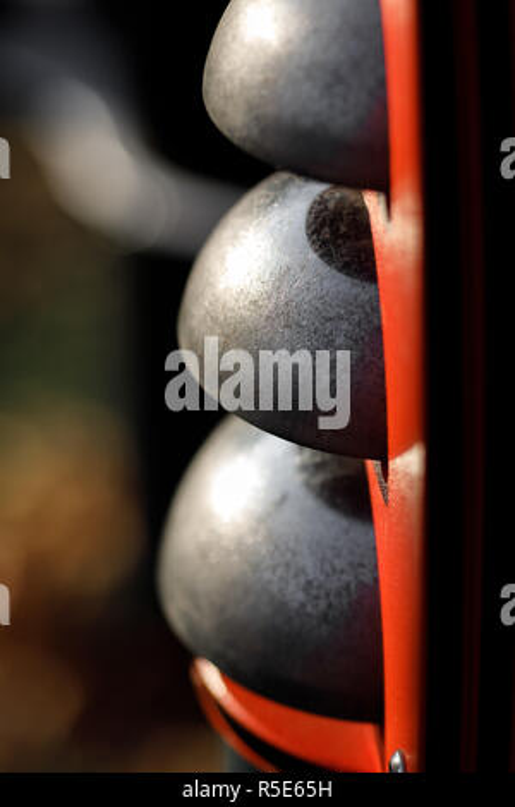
what is distance between point (345, 93) and the gray bell shape at (278, 572)
[1] 10.1 cm
[2] 84.7 cm
[3] 41.7 cm
[4] 20.6 cm
[4] 20.6 cm
Depth of the gray bell shape at (278, 572) from the viewer?
[1] 126.3 cm
[2] 87.6 cm
[3] 60.8 cm
[4] 42.2 cm
[3] 60.8 cm
Please determine how far apart point (414, 445) and point (491, 339) are.
[1] 4.1 cm
[2] 12.6 cm
[3] 22.0 cm
[4] 7.2 cm
[1] 4.1 cm
From this vantage point, how far off is point (414, 445)?
[1] 48.4 cm
[2] 23.2 cm
[1] 48.4 cm
